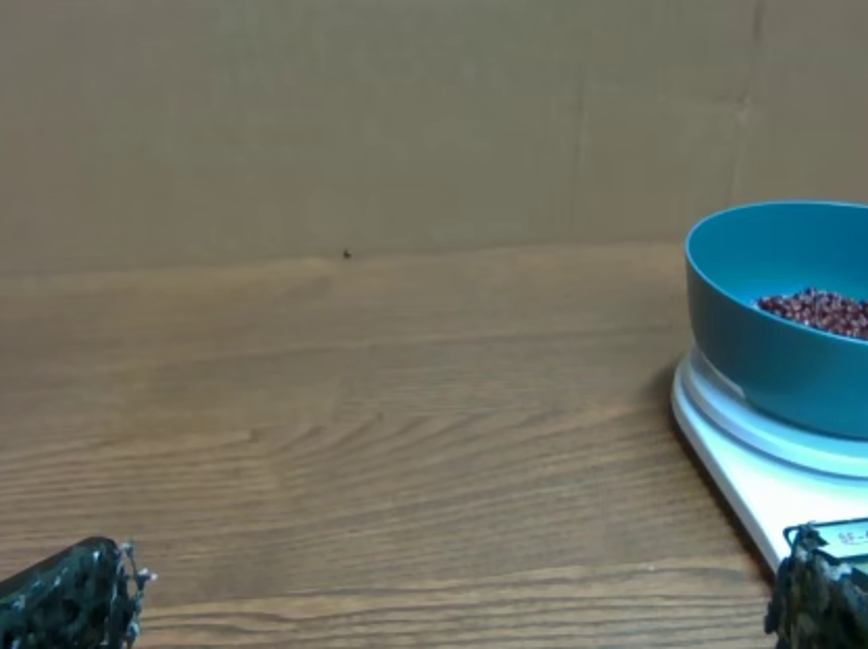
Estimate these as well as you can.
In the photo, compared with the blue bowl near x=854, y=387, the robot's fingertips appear lower.
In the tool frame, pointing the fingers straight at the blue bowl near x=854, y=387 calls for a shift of 167 mm to the right and 72 mm down.
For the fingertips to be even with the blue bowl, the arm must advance 177 mm.
